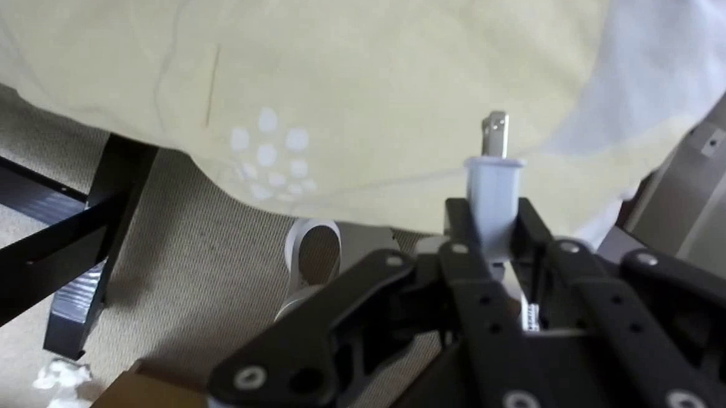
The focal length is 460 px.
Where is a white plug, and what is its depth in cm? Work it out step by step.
Position in the image: (493, 192)
Endpoints: (467, 191), (518, 198)
Span in the image = √((518 − 467)² + (198 − 191)²) = 51 px
Actual span ≈ 1.7 cm
Depth = focal length × actual span ÷ span in the image = 460 × 1.7 ÷ 51 = 15.3 cm
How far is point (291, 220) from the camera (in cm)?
104.1
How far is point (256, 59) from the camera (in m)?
0.246
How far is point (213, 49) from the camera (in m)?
0.245
